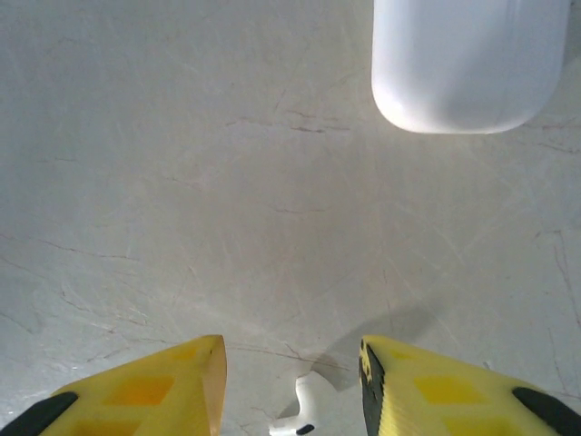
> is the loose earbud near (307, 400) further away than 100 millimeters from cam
yes
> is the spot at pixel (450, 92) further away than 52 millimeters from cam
yes
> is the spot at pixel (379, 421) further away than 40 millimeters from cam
yes
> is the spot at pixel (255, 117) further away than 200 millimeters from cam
no
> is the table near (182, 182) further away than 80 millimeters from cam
yes
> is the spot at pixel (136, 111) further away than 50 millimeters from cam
yes
